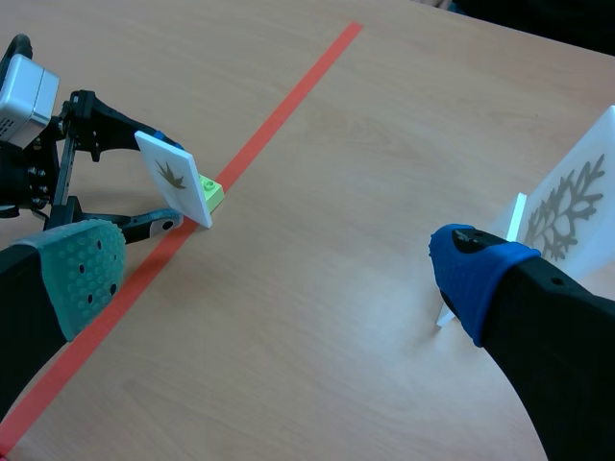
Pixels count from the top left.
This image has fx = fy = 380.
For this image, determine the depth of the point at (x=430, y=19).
54.3 cm.

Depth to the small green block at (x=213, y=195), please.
36.7 cm.

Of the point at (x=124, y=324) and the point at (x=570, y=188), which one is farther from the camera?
The point at (x=124, y=324).

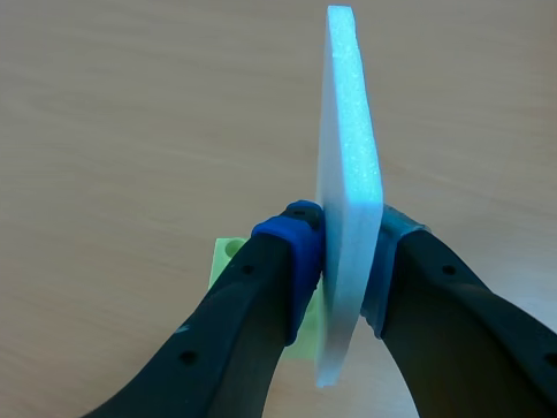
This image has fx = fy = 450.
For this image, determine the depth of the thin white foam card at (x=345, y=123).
8.8 cm.

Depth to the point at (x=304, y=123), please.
26.2 cm.

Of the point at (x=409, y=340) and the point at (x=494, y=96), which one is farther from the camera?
The point at (x=494, y=96).

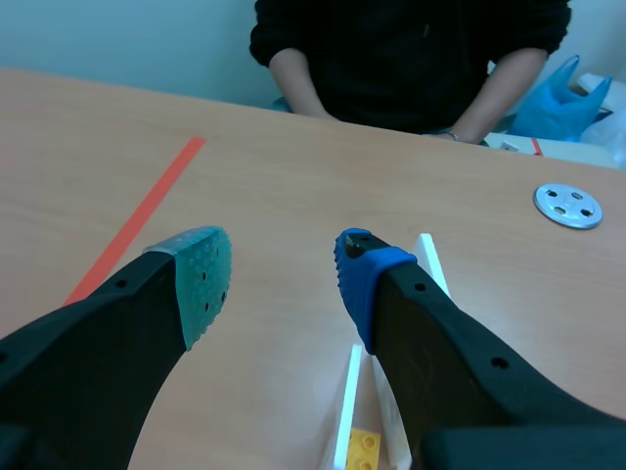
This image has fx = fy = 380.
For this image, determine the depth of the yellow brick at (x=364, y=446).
28.3 cm.

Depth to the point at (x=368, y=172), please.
49.2 cm.

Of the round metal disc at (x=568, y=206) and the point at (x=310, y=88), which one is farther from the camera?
The point at (x=310, y=88).

